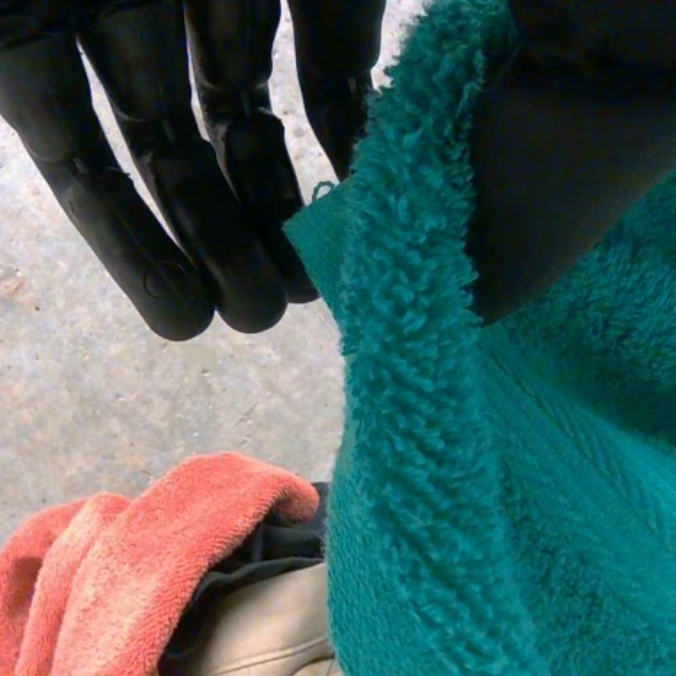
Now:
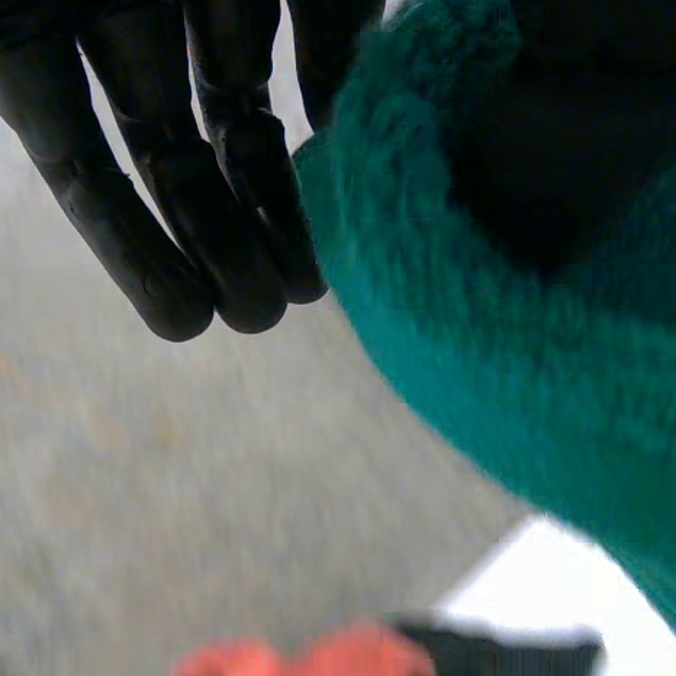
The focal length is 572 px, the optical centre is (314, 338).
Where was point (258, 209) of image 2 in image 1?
moved
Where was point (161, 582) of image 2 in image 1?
[14, 467]
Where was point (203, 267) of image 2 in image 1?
moved
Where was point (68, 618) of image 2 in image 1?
out of view
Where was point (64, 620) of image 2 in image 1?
out of view
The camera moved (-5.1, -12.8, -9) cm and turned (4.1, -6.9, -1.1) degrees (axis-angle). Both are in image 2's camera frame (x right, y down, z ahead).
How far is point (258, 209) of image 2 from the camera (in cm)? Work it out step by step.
Same point in image 1: it moved, so can't triangulate
Depth by eye: about 13.3 cm
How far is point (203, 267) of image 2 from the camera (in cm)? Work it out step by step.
Same point in image 1: it moved, so can't triangulate
Depth by eye: about 12.7 cm
